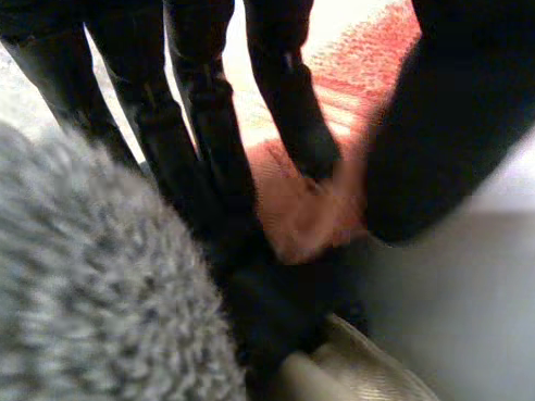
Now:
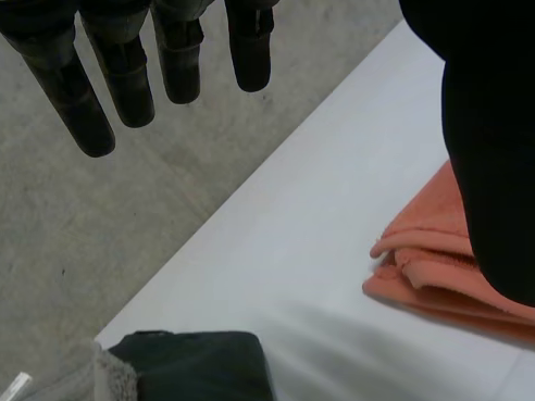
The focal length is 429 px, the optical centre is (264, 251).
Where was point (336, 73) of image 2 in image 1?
out of view
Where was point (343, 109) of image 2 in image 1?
out of view
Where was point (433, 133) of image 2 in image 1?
out of view
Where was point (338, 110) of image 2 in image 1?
out of view
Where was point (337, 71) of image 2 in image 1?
out of view
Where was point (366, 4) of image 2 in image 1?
out of view
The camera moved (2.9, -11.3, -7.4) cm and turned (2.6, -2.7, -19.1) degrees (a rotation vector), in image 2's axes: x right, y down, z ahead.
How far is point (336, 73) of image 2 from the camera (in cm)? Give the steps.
Match in image 1: out of view, so can't triangulate
Depth ≈ 78.3 cm
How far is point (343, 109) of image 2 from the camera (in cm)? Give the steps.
Match in image 1: out of view, so can't triangulate
Depth ≈ 66.0 cm
